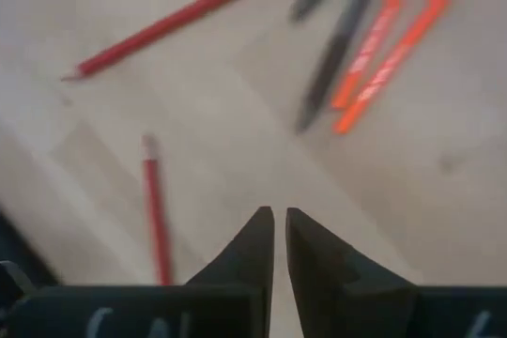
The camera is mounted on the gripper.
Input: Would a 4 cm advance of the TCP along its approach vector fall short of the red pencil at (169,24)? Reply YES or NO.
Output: YES.
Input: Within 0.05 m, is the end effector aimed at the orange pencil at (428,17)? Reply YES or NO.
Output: NO.
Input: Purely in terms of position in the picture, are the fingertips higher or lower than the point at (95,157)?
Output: Lower.
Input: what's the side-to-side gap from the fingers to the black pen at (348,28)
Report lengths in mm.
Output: Right 41 mm.
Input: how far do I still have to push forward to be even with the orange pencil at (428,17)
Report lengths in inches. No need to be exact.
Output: 3 in.
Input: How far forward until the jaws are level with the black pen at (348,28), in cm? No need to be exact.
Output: 9 cm.
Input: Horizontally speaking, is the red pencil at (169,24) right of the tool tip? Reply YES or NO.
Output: NO.
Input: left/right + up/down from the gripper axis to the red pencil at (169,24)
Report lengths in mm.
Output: Left 62 mm, then up 73 mm.
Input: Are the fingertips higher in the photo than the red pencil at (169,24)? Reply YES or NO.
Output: NO.
